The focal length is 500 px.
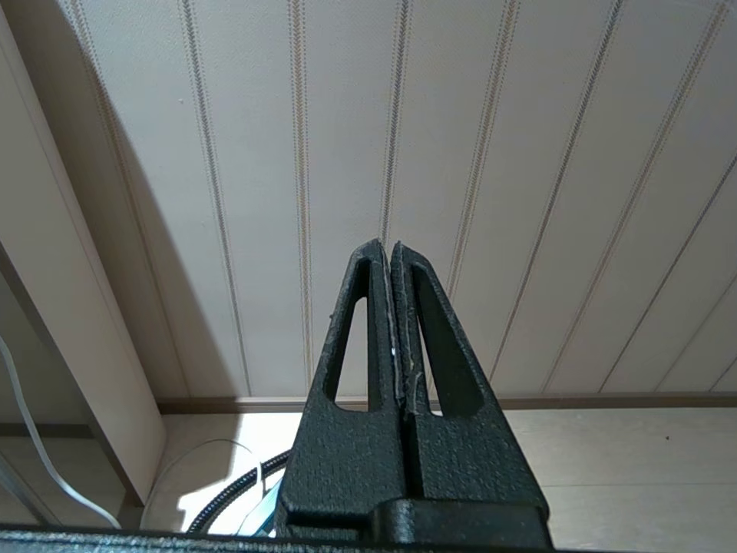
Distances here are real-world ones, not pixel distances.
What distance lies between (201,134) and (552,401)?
23.82 inches

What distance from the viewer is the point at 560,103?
451 millimetres

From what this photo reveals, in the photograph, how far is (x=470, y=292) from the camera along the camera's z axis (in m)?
0.612

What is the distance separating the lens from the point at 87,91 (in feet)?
1.508

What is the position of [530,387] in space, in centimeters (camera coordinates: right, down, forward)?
(23.9, 16.4, 73.5)

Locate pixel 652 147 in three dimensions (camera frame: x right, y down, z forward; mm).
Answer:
(269, -122, 476)

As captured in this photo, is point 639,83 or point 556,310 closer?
point 639,83

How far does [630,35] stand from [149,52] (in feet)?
1.363

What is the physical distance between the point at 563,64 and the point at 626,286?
0.289 meters

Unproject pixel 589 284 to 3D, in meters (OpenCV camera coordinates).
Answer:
(0.260, 0.010, 0.592)

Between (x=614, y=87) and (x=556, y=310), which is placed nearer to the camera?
(x=614, y=87)

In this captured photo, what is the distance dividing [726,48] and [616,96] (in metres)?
0.086

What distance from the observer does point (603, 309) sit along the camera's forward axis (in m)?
0.618

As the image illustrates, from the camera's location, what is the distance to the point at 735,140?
0.470 m

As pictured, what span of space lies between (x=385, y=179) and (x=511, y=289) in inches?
8.44

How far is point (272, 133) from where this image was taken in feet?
1.591

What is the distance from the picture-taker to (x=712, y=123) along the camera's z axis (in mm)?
459

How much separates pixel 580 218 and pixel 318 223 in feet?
0.927

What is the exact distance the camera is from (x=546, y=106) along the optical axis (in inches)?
17.86

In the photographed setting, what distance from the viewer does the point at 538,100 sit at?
0.450 m
